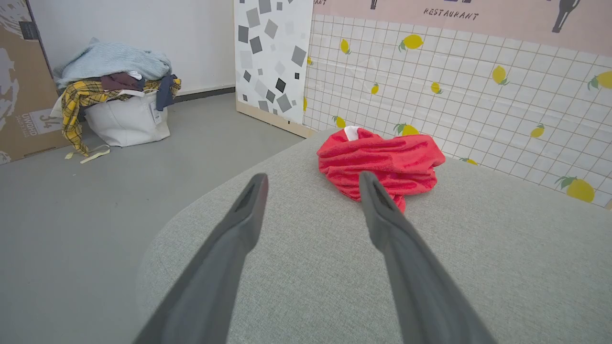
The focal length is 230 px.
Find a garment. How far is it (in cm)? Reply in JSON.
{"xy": [383, 163], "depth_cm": 30.1}
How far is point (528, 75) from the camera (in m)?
0.709
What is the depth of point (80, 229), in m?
0.712
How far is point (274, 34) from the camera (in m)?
1.185
